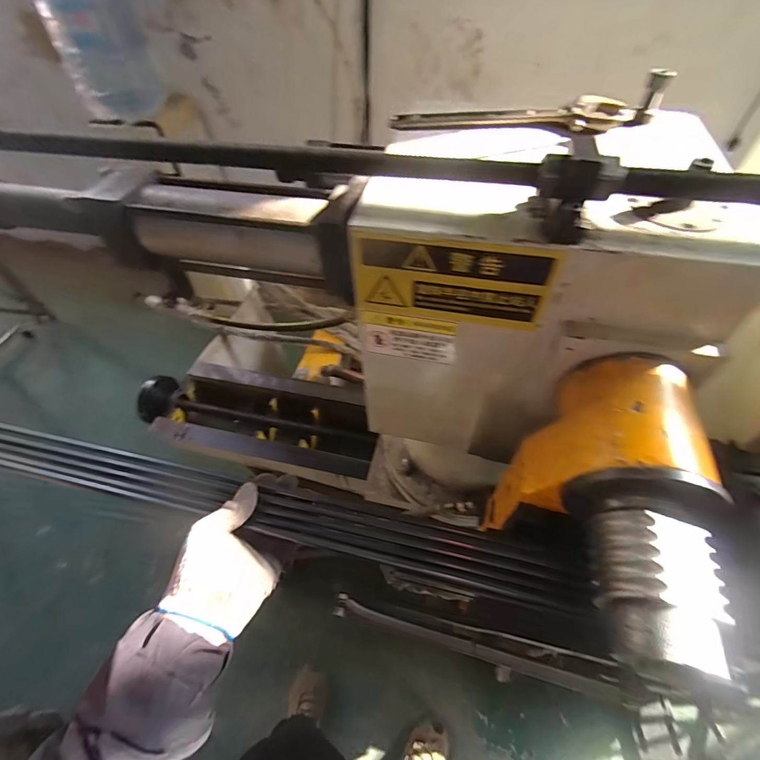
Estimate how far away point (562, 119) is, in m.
0.493
